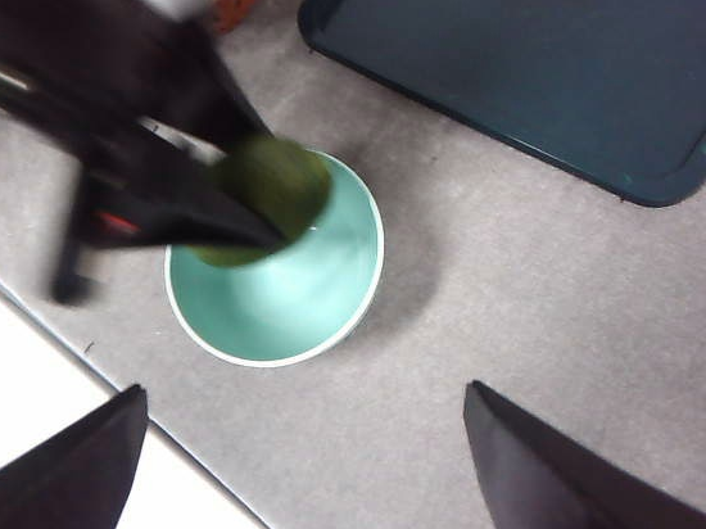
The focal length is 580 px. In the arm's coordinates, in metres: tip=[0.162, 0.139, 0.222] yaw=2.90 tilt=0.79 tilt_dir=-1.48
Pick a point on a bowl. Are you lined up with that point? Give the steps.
Bowl: pixel (295, 304)
Going straight down, the gripper lands at: (425, 452)
Gap right in the image ≈ -0.069 m
Gap up in the image ≈ 0.082 m
Image right, in the arm's axes = (cos(yaw), sin(yaw)) = (cos(2.90), sin(2.90)) = (-0.971, 0.239)
Image up, in the arm's axes = (-sin(yaw), cos(yaw)) = (-0.239, -0.971)
Move = gap right * image right + gap up * image up = -0.069 * (-0.971, 0.239) + 0.082 * (-0.239, -0.971) = (0.047, -0.096) m
New position = tip + move = (0.162, 0.139) + (0.047, -0.096) = (0.209, 0.043) m
Distance to move = sqrt(0.047^2 + (-0.096)^2) = 0.107 m
Lined up (within 0.02 m)? 0.107 >= 0.02, so no
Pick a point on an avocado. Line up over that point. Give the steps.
Avocado: pixel (271, 188)
Going straight down, the gripper lands at: (425, 452)
Gap right in the image ≈ -0.038 m
Gap up in the image ≈ 0.094 m
Image right, in the arm's axes = (cos(yaw), sin(yaw)) = (cos(2.90), sin(2.90)) = (-0.971, 0.239)
Image up, in the arm's axes = (-sin(yaw), cos(yaw)) = (-0.239, -0.971)
Move = gap right * image right + gap up * image up = -0.038 * (-0.971, 0.239) + 0.094 * (-0.239, -0.971) = (0.014, -0.100) m
New position = tip + move = (0.162, 0.139) + (0.014, -0.100) = (0.176, 0.039) m
Distance to move = sqrt(0.014^2 + (-0.100)^2) = 0.101 m
Lined up before the move (within 0.02 m)? 0.101 >= 0.02, so no
